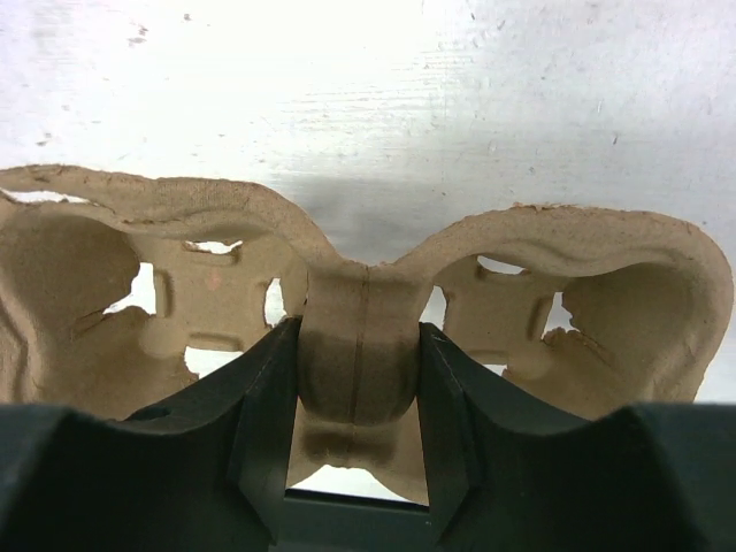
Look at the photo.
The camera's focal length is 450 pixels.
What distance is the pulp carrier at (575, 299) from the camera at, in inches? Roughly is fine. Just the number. 7
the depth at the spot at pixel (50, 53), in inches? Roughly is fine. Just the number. 9
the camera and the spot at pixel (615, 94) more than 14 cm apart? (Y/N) Y
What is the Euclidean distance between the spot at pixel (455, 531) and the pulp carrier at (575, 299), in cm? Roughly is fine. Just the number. 11
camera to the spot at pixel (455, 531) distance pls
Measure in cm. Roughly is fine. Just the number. 9
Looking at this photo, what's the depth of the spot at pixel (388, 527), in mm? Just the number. 292
